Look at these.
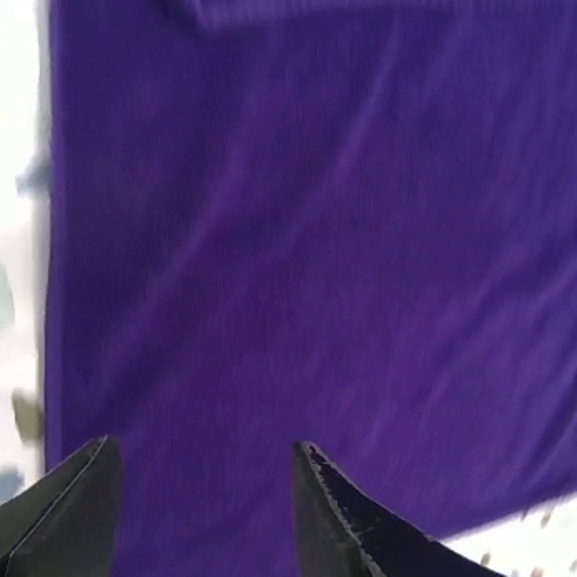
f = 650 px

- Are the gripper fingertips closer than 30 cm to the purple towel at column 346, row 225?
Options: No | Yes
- Yes
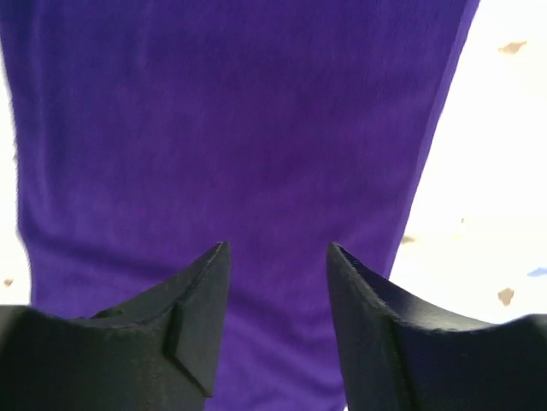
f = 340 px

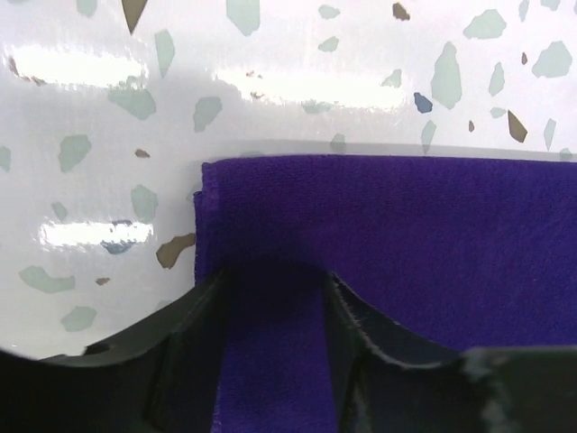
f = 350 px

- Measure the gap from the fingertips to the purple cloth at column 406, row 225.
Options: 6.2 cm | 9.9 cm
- 6.2 cm
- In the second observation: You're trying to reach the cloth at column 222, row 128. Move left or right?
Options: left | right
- left
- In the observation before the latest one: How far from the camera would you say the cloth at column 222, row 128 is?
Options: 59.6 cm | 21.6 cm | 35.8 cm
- 21.6 cm
